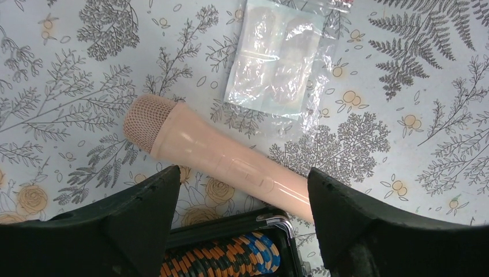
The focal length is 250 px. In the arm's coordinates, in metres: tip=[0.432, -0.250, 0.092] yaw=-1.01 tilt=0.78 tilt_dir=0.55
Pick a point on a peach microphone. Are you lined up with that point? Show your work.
Peach microphone: at (165, 128)
Where the gripper would land if lowered straight down: (242, 160)
Gap right in the image ~ -0.054 m
Gap up in the image ~ 0.025 m
Image right, in the arm's axes = (cos(yaw), sin(yaw)) = (cos(-1.01), sin(-1.01)) = (0.532, -0.847)
Image up, in the arm's axes = (-sin(yaw), cos(yaw)) = (0.847, 0.532)
Move = gap right * image right + gap up * image up = -0.054 * (0.532, -0.847) + 0.025 * (0.847, 0.532) = (-0.008, 0.059) m
Goal = tip + move = (0.432, -0.250) + (-0.008, 0.059) = (0.424, -0.191) m
Length of the move = sqrt((-0.008)**2 + 0.059**2) = 0.060 m
Lined up (within 0.02 m)? 0.060 >= 0.02, so no
